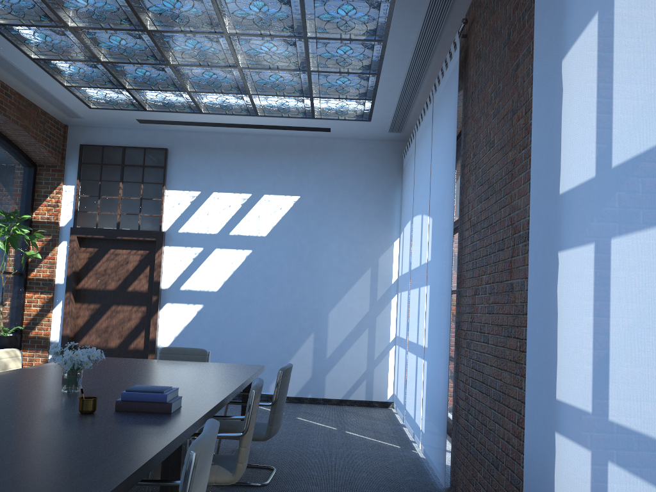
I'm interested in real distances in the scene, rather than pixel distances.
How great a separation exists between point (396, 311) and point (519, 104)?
5377 millimetres

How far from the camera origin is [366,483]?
461 cm

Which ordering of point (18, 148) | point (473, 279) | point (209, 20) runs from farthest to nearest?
point (18, 148) > point (209, 20) > point (473, 279)

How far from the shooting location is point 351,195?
8562 mm

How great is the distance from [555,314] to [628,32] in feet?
3.67

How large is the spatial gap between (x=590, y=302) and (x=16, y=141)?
8099mm

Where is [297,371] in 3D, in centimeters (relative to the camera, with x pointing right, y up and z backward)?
(-45, -152, -838)

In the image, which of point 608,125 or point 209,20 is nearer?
point 608,125

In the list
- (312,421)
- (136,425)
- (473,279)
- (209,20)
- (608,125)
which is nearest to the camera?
(608,125)

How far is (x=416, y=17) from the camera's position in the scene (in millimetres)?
5008

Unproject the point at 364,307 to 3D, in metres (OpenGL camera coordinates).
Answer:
(0.54, -0.58, -8.44)

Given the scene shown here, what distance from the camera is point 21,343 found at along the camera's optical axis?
27.5 ft

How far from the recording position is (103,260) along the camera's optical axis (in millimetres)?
8579

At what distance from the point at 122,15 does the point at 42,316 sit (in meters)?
4.97

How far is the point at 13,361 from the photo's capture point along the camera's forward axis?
4909 millimetres

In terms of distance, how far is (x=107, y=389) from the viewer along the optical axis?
3683 millimetres

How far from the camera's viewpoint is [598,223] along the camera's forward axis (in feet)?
6.77

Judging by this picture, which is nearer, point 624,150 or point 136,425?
point 624,150

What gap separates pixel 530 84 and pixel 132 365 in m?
3.95

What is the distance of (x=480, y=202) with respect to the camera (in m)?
4.09

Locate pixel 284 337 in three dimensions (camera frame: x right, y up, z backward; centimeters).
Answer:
(-65, -102, -841)

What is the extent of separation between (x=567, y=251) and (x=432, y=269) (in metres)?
3.18
